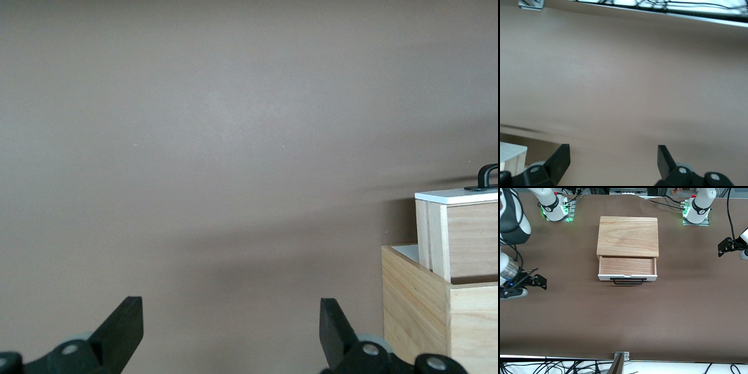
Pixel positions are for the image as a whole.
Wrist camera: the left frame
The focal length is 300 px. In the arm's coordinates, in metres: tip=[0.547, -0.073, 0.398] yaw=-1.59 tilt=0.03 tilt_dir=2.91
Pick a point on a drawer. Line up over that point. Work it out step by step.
Drawer: at (463, 233)
Spot straight below the gripper: (247, 198)
Gap right in the picture ≈ 0.329 m
Gap up in the picture ≈ -0.043 m
Picture right, in the arm's axes = (cos(yaw), sin(yaw)) = (cos(-1.59), sin(-1.59)) = (-0.019, -1.000)
Picture up, in the arm's axes = (-sin(yaw), cos(yaw)) = (1.000, -0.019)
Move = gap right × picture right + gap up × picture up = 0.329 × (-0.019, -1.000) + (-0.043) × (1.000, -0.019) = (-0.049, -0.328) m
New position = tip + move = (0.547, -0.073) + (-0.049, -0.328) = (0.498, -0.401) m
Length of the move = √((-0.049)² + (-0.328)²) = 0.332 m
Already lined up (within 0.02 m)? 0.332 ≥ 0.02, so no
